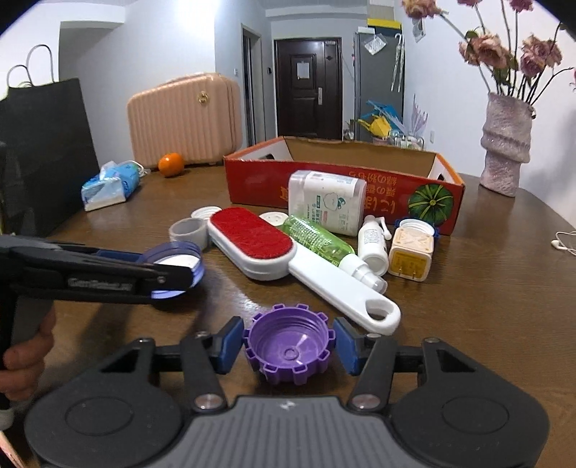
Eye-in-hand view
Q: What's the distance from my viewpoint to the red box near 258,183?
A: That's 14.1 inches.
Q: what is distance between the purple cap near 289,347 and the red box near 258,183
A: My estimate is 10.3 inches.
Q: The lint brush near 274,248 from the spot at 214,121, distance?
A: Straight line: 19.1 inches.
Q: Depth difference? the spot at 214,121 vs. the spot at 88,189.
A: About 5.6 inches further away.
